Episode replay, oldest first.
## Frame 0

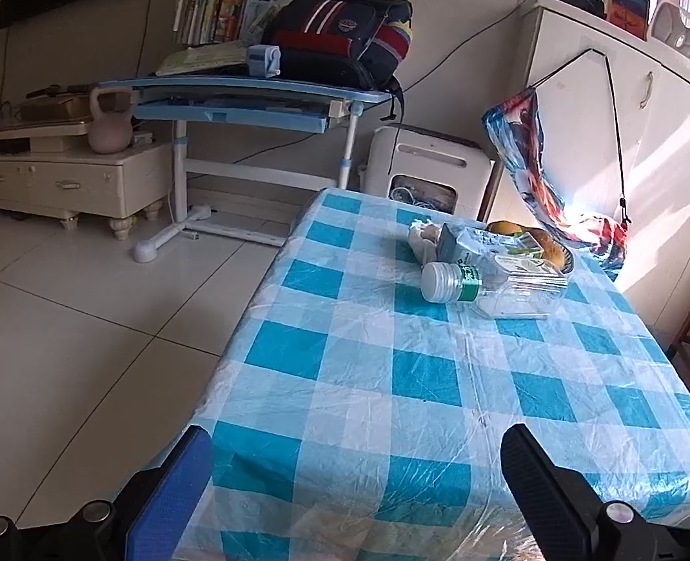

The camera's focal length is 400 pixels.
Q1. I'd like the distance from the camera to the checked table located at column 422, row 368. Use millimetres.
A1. 312

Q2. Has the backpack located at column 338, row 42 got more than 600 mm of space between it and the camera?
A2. Yes

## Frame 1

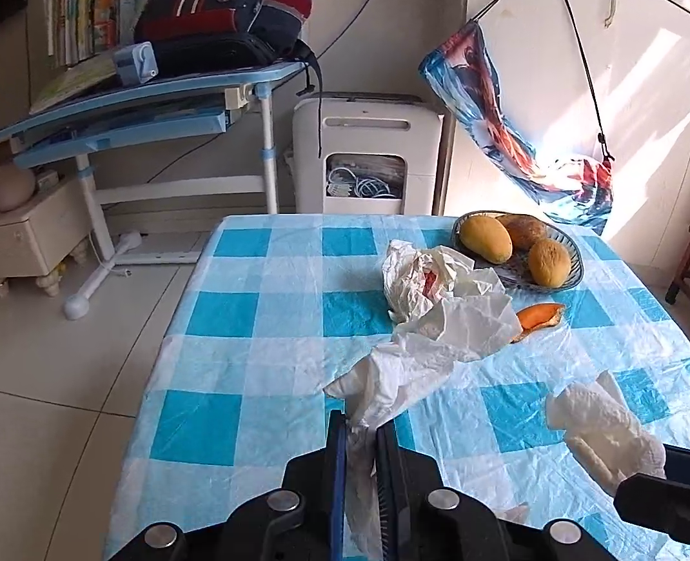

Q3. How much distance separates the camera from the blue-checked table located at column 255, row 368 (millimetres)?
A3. 275

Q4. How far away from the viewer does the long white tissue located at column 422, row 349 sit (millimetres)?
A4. 119

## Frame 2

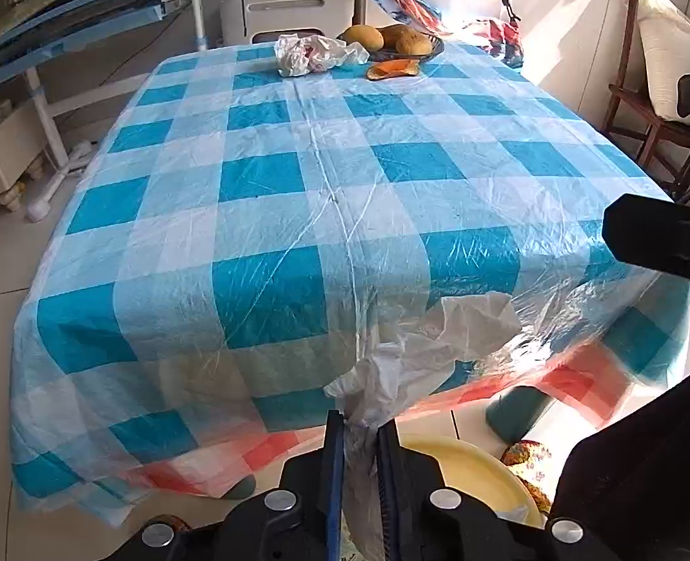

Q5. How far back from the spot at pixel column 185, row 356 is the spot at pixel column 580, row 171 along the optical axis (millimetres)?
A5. 71

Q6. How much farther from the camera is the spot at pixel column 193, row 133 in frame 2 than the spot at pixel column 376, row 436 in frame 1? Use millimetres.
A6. 212

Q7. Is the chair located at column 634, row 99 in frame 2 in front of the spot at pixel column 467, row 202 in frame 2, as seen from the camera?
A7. No

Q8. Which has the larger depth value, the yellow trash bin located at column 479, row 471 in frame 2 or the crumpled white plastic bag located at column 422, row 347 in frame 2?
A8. yellow trash bin

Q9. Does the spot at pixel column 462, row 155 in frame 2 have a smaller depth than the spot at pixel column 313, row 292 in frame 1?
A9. Yes

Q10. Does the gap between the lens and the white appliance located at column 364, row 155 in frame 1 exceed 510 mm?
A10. Yes

